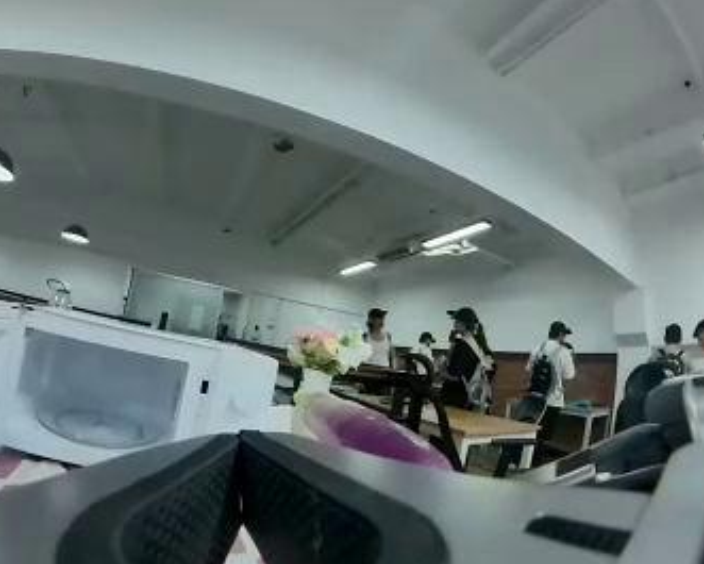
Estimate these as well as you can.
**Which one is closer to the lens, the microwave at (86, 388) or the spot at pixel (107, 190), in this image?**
the microwave at (86, 388)

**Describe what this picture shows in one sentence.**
Seen past dark gripper fingers, a white microwave, a shiny purple object and a vase of flowers are in front of a large white room where several people in caps stand near tables.

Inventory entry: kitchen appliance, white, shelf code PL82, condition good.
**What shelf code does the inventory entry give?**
PL82

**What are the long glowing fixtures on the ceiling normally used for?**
Lighting the room

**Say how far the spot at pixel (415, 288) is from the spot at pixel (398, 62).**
approximately 3.67 m

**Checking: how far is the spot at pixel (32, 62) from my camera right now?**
approximately 0.82 m

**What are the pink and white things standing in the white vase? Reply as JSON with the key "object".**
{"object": "flowers"}

